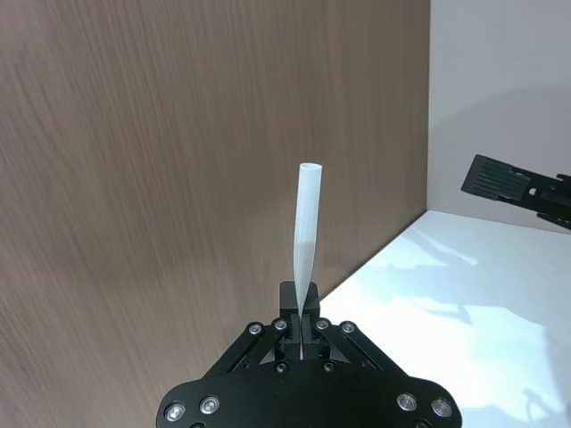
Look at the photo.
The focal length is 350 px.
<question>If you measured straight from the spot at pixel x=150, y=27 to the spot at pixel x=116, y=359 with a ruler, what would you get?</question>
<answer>0.302 m</answer>
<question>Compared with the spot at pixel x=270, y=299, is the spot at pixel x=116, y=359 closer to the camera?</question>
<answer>yes</answer>
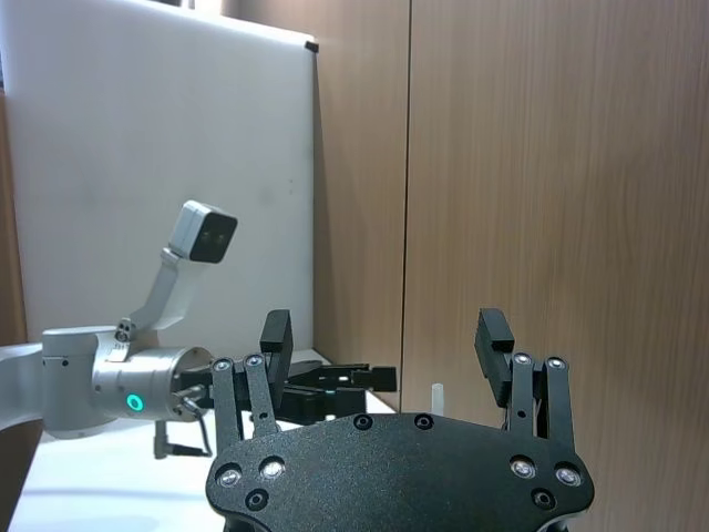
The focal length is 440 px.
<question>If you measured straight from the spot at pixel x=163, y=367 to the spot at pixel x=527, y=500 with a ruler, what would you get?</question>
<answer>0.288 m</answer>
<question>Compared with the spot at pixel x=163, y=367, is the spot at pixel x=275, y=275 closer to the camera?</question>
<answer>no</answer>
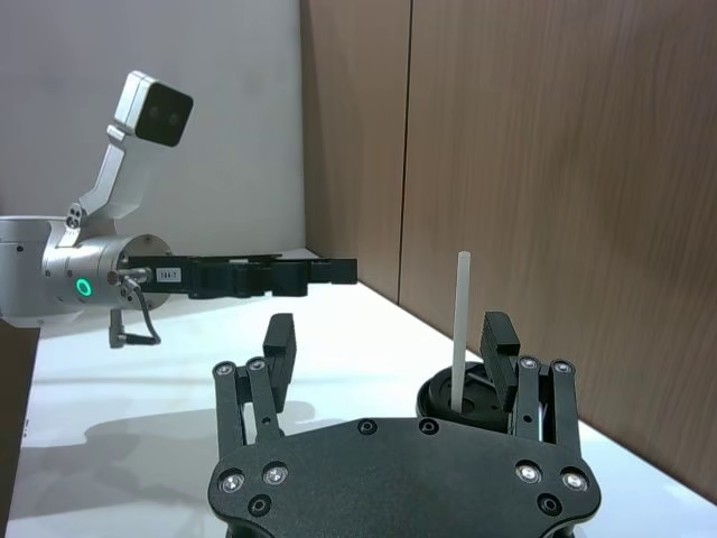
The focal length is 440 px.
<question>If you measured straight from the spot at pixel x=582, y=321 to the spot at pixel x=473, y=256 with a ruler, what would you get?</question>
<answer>0.159 m</answer>
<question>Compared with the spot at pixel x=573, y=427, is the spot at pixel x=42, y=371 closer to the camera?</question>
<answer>no</answer>
